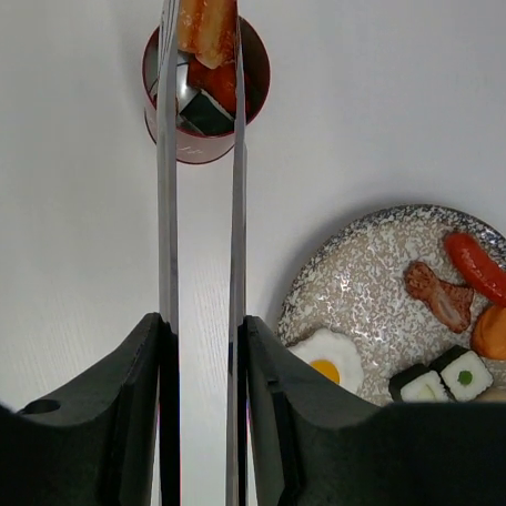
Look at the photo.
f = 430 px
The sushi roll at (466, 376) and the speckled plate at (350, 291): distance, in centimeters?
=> Roughly 13.1 centimeters in a straight line.
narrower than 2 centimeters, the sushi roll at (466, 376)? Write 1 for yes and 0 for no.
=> 0
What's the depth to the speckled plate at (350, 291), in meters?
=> It's about 0.394 meters away.
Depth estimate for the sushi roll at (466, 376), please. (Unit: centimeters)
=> Its depth is about 39.0 centimeters.
